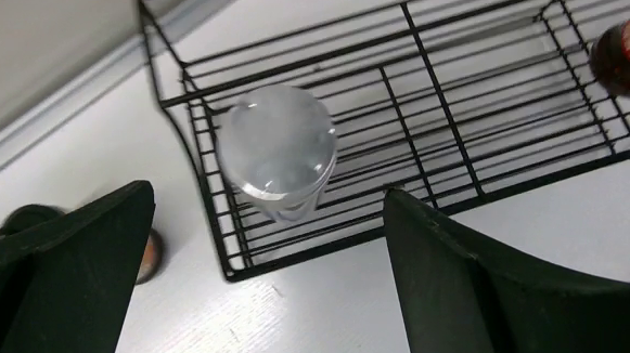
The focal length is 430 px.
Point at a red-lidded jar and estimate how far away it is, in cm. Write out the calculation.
Location: (609, 63)
Endpoints: (609, 28), (609, 93)
Size in the image = 93 - 28 = 65 px
Physical size ~ 5.2 cm
Distance from the camera = focal length * physical size / size in the image = 430 * 5.2 / 65 = 34.4 cm
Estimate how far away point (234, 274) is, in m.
0.329
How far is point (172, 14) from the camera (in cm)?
55.8
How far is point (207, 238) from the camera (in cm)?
47.8
